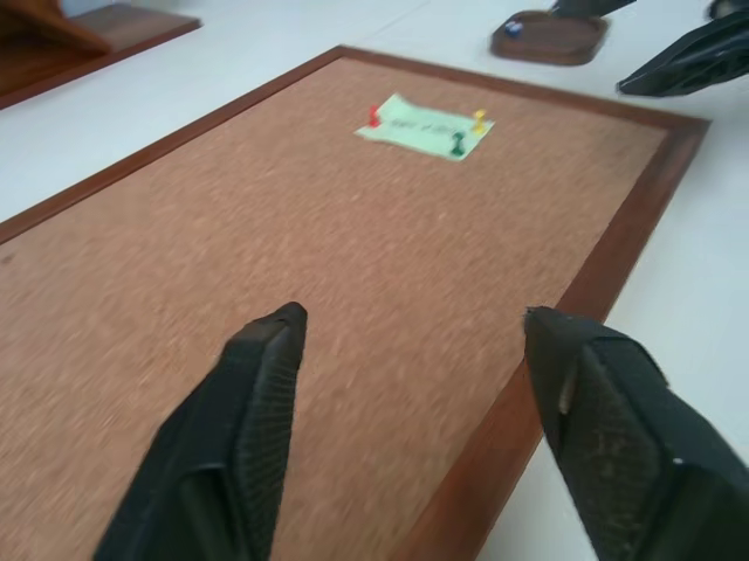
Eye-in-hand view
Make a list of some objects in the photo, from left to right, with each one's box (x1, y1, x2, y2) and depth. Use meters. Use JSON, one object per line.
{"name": "brown cork board", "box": [0, 47, 707, 561], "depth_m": 0.202}
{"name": "brown wooden tray", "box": [0, 47, 708, 561], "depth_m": 0.300}
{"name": "green paper note", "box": [356, 94, 494, 161], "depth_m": 0.292}
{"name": "brown wooden stand", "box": [490, 11, 609, 65], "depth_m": 0.372}
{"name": "blue push pin", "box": [504, 20, 523, 39], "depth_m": 0.381}

